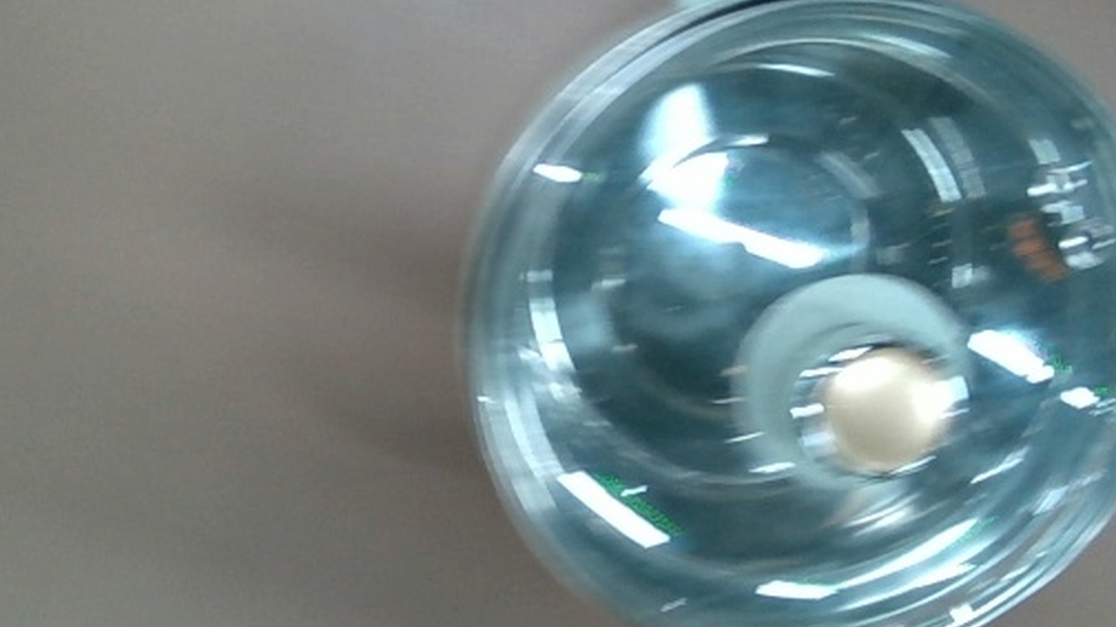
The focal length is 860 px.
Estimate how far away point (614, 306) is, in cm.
38.9
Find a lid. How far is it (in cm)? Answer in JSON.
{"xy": [680, 309], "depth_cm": 39.4}
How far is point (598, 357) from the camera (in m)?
0.388
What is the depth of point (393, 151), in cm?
41.1
